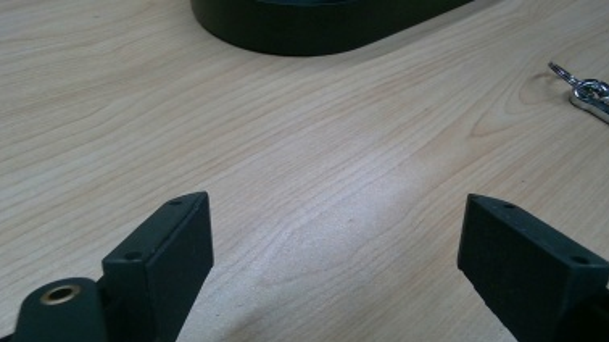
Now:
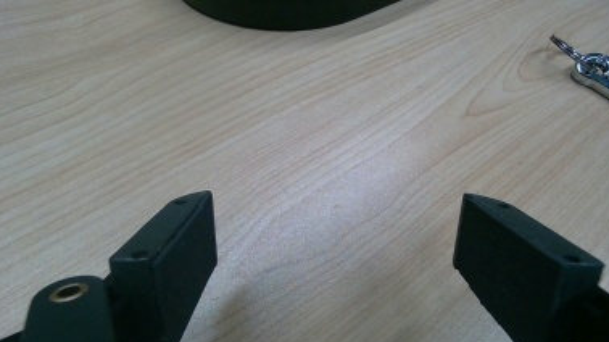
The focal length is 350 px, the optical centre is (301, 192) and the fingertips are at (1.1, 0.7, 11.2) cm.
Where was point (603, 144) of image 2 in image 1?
[601, 164]
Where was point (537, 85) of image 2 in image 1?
[538, 108]
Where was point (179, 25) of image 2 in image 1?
[201, 50]
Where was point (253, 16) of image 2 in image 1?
[269, 42]
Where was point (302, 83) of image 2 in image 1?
[317, 105]
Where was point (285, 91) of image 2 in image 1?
[302, 112]
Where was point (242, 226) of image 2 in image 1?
[264, 238]
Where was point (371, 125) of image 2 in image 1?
[382, 144]
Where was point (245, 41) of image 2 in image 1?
[263, 65]
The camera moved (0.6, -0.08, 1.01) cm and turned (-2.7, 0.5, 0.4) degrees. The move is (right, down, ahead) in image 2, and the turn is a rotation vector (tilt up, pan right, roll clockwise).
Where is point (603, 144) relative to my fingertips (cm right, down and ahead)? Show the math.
Same point in image 1: (601, 164)
Lens distortion: small
With the camera's turn undone = (601, 164) rotated by (2.7, -0.5, -0.4) degrees = (597, 146)
Parallax in x = 597 - 603 = -6 px, too small to triangulate
Estimated depth: about 15.6 cm
Right of the camera: about 13.6 cm
Down from the camera: about -2.2 cm
Offset = (right, down, depth) - fingertips = (13.6, -2.2, 15.6) - (1.1, 0.7, 11.2) = (12.5, -2.9, 4.4) cm
Between the fingers? no
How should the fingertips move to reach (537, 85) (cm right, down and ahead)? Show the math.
Same point in image 1: (538, 108)
Lens distortion: small
With the camera's turn undone = (538, 108) rotated by (2.7, -0.5, -0.4) degrees = (536, 89)
Parallax in y = 89 - 85 = 4 px, too small to triangulate
Estimated depth: about 17.9 cm
Right of the camera: about 12.2 cm
Down from the camera: about -5.6 cm
Offset = (right, down, depth) - fingertips = (12.2, -5.6, 17.9) - (1.1, 0.7, 11.2) = (11.1, -6.3, 6.7) cm
Between the fingers? no
